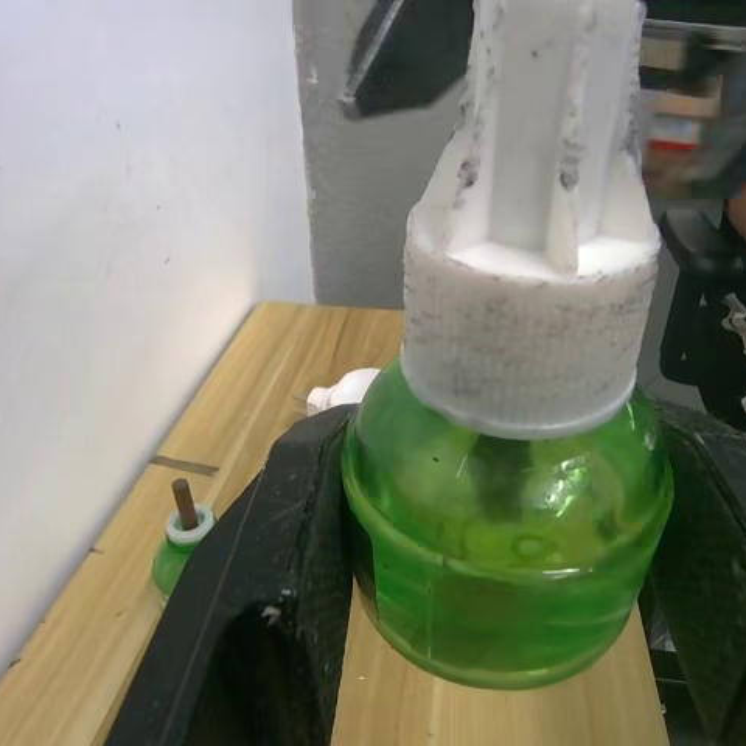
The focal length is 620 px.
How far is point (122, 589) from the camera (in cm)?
30.9
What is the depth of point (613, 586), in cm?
6.9
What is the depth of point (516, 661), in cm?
7.2
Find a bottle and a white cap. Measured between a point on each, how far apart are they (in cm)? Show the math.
Bottle: pixel (507, 473), depth ≈ 6.3 cm
White cap: pixel (530, 249), depth ≈ 5.7 cm
Offset across the image ≈ 2.2 cm
Depth offset = 6.3 - 5.7 = 0.6 cm
Total distance = √(offset across the image² + depth offset²) = √(2.2² + 0.6²) = 2.3 cm
